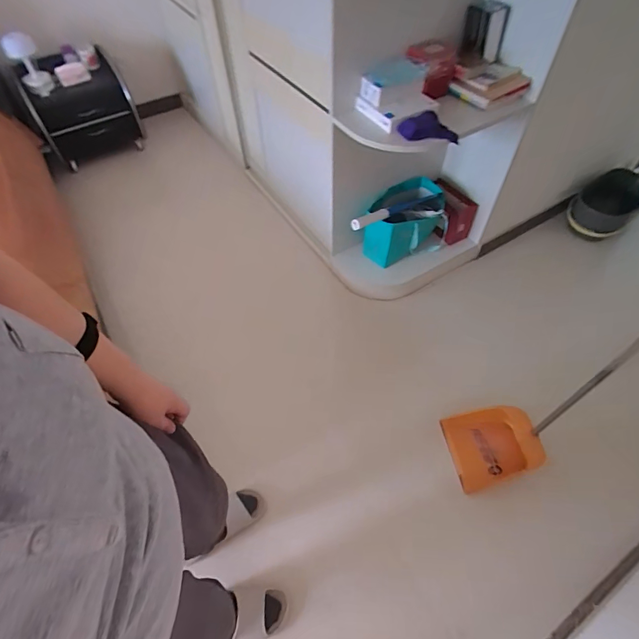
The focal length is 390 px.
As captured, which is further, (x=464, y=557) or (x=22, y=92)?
(x=22, y=92)

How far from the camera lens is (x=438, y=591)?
44.73 inches

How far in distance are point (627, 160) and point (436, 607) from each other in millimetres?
2227

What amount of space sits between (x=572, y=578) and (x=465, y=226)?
4.288 feet

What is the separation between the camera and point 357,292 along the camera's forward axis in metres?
1.858

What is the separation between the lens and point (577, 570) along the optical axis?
1100mm

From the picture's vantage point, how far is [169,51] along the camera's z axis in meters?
2.278

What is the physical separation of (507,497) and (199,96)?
252.7 cm

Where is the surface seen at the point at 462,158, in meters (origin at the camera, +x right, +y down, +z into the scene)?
(0.531, -0.601, 1.468)

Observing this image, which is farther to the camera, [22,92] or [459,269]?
[22,92]

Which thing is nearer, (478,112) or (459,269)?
(478,112)

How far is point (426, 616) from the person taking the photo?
3.613 feet

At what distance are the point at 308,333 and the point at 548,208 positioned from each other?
146.2 centimetres

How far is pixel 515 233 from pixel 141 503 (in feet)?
7.034

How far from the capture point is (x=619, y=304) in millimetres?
1902

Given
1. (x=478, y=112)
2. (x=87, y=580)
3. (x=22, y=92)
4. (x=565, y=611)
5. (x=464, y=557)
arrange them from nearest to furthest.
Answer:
(x=87, y=580)
(x=565, y=611)
(x=464, y=557)
(x=478, y=112)
(x=22, y=92)

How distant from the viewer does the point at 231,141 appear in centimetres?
231.9

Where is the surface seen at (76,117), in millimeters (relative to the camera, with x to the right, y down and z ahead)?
(-1359, -1130, 2209)

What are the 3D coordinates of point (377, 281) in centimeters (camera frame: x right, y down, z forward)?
(25.9, -16.8, 176.5)

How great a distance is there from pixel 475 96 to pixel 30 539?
1487 millimetres

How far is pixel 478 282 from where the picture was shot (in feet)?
6.238

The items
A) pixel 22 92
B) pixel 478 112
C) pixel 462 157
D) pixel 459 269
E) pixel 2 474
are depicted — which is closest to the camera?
pixel 2 474

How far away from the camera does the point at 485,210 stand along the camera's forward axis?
67.19 inches
